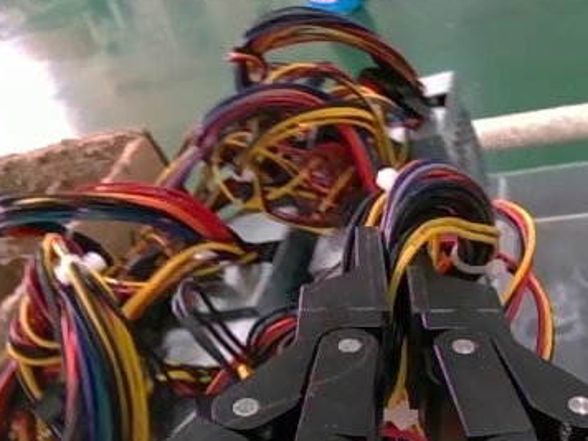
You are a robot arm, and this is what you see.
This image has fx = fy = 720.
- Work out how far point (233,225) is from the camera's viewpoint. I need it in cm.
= 42.2
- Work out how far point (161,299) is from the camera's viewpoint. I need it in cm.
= 37.3
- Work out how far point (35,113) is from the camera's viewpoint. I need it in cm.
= 361.3
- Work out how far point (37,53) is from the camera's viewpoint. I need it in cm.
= 437.8
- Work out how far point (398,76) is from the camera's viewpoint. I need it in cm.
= 45.8
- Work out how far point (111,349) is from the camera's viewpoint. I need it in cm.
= 21.9
